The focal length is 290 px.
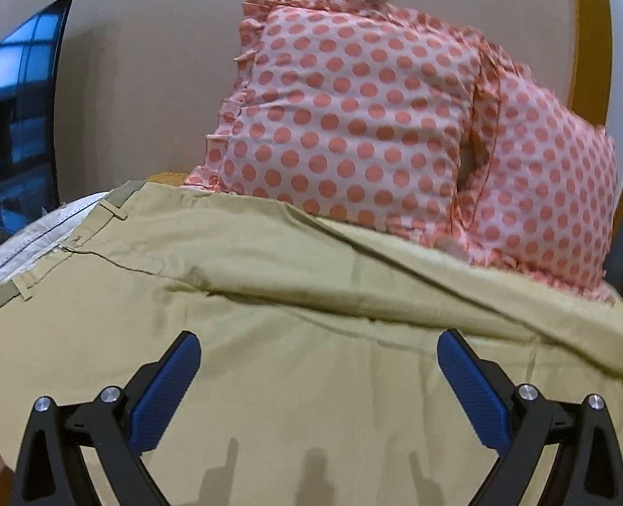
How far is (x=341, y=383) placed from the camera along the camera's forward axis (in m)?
0.195

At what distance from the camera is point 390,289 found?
0.915 ft

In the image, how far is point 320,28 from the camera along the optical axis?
394 millimetres

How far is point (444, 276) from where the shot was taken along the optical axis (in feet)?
1.058

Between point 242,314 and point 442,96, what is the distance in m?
0.471

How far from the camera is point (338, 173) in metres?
0.438

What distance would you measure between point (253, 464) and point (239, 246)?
9.23 inches

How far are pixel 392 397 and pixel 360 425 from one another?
0.118ft

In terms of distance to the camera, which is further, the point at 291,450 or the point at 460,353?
the point at 291,450

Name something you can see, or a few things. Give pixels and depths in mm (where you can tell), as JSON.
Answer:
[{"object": "waistband", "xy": [33, 239]}, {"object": "dark television screen", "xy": [10, 127]}, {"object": "khaki pants", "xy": [274, 322], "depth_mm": 233}, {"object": "beige wall", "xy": [150, 67], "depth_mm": 504}]

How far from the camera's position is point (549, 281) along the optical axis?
41.1 centimetres

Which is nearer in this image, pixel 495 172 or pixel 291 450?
pixel 291 450

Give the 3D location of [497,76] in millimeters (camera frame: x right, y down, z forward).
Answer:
(383, -372, 417)

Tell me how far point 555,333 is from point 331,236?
33.3cm

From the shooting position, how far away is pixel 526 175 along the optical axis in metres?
0.398

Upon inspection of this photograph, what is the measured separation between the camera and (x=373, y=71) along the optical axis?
404 mm

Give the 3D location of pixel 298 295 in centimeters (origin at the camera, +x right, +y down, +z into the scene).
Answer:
(-1.2, 3.7, 25.2)

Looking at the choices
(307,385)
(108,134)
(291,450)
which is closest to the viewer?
(291,450)
